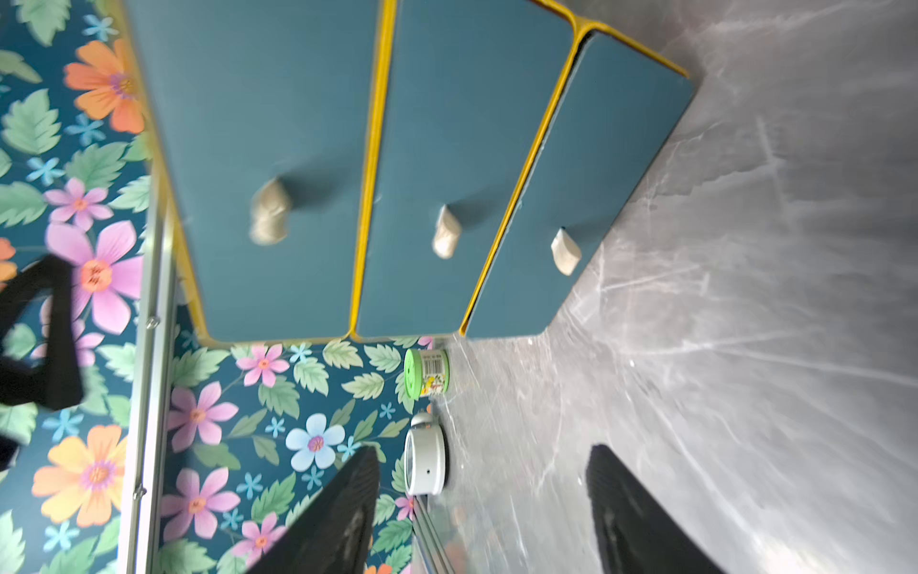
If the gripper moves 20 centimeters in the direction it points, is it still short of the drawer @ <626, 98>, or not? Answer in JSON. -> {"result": false}
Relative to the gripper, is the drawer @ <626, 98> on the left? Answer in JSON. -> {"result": false}
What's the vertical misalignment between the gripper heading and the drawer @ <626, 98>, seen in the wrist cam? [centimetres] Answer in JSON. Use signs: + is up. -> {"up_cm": 9.1}
